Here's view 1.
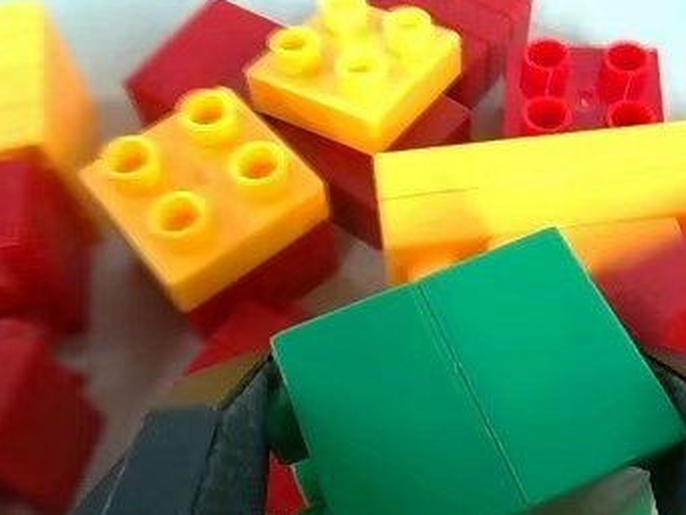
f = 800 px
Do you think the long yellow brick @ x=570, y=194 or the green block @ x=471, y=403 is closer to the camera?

The green block

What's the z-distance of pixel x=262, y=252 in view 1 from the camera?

About 13.7 cm

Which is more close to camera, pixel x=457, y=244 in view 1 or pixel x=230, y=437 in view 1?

Pixel x=230, y=437 in view 1

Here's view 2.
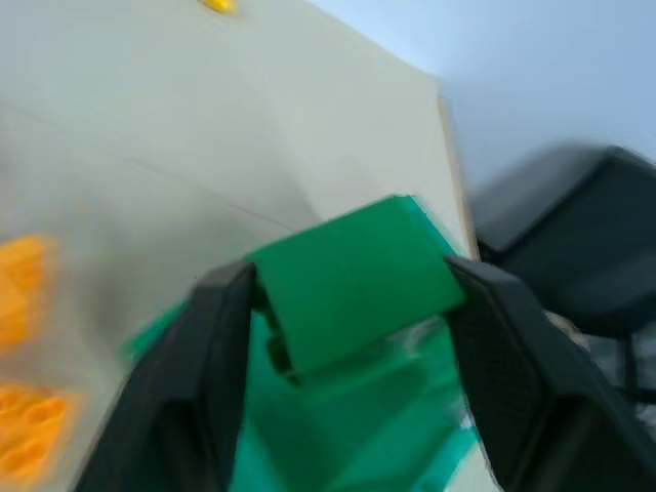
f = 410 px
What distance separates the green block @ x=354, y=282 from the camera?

About 8.7 cm

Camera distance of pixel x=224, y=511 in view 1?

About 7.4 cm

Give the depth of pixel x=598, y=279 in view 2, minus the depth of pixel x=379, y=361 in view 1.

78.2 cm

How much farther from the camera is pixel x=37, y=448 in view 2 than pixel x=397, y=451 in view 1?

6.9 cm

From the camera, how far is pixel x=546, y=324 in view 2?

About 6.7 cm

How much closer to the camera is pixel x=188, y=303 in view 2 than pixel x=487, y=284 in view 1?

2.5 cm

